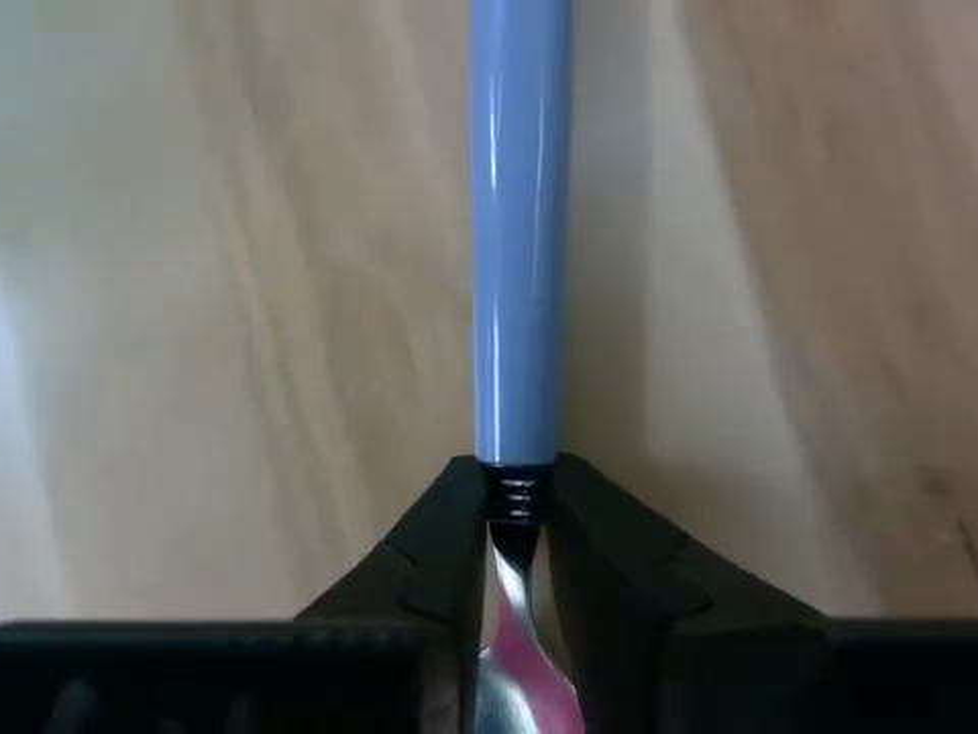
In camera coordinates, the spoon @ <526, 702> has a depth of 99 millimeters.
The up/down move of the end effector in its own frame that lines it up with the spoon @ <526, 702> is 25 millimeters down.
